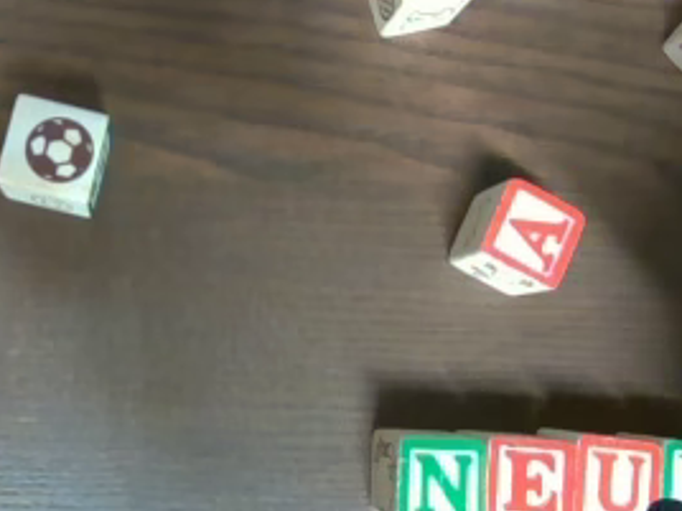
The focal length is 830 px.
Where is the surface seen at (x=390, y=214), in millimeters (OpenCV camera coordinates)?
(17, -15, 312)

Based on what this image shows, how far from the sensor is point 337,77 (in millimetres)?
314

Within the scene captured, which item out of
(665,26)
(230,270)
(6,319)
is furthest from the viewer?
(665,26)

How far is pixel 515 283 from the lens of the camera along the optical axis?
30.2cm

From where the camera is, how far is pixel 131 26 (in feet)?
0.971

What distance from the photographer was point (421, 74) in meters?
0.323

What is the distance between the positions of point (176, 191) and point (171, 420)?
8.1 centimetres

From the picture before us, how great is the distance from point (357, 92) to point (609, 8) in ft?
0.366

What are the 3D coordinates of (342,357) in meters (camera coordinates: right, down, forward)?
(-0.001, 0.036, 0.301)

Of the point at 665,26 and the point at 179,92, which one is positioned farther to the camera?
the point at 665,26

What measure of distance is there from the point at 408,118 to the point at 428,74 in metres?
0.019

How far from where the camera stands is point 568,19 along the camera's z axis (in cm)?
34.2

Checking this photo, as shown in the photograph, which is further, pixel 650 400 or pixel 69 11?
pixel 650 400

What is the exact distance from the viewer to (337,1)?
1.044 ft

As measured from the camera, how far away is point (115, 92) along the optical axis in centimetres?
29.1

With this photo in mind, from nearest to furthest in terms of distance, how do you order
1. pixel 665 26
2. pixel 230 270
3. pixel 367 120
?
pixel 230 270, pixel 367 120, pixel 665 26

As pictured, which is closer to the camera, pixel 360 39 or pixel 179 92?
pixel 179 92

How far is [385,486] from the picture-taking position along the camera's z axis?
0.282 meters

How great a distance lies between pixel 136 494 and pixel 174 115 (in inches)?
5.30

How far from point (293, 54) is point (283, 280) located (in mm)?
85

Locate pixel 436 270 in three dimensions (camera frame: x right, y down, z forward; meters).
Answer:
(0.034, 0.006, 0.314)

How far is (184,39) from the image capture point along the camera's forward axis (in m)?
0.301

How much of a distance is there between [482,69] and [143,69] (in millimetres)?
130
